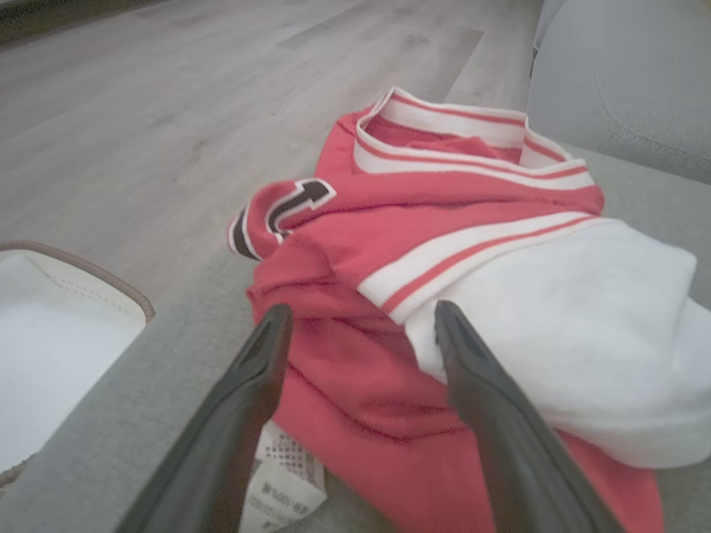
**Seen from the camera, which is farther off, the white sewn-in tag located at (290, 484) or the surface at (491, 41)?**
It would be the surface at (491, 41).

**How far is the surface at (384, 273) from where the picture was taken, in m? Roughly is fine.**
0.11 m, roughly.

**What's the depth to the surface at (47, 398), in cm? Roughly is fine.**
The camera is 38 cm from the surface at (47, 398).

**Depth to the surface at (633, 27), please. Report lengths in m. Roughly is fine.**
The surface at (633, 27) sits about 0.73 m away.

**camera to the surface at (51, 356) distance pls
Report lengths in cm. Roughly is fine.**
I'd say 43 cm.

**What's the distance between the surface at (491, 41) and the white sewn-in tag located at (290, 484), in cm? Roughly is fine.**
219 cm

